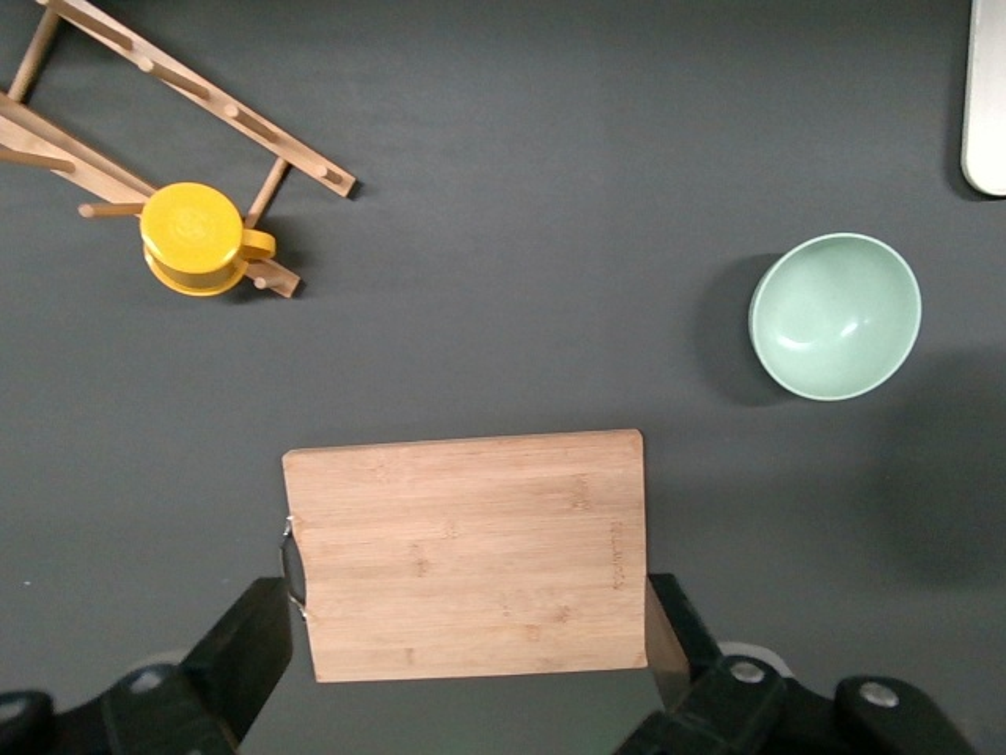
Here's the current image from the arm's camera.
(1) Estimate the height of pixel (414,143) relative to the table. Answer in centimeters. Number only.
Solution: 0.0
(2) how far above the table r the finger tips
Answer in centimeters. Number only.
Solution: 39.7
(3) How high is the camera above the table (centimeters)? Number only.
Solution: 54.6
